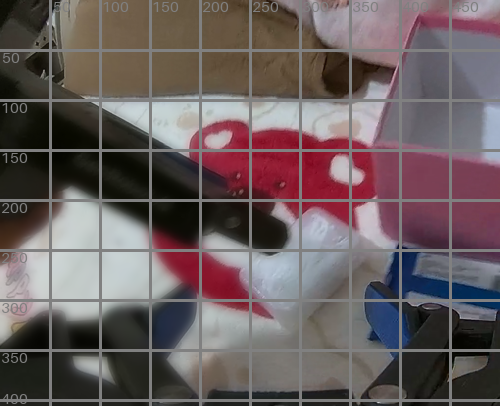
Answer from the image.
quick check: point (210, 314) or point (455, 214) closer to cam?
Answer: Point (455, 214)
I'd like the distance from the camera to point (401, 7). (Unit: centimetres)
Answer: Approx. 32.3 centimeters
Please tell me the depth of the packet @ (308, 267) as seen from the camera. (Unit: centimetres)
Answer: Approx. 26.2 centimeters
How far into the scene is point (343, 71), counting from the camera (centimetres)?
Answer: Approx. 42.7 centimeters
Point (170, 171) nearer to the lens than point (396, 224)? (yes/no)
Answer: Yes
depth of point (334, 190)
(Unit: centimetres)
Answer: Approx. 33.2 centimeters
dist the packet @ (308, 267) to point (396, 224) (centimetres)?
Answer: Approx. 8.2 centimeters
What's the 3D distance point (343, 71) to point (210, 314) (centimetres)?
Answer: Approx. 33.0 centimeters
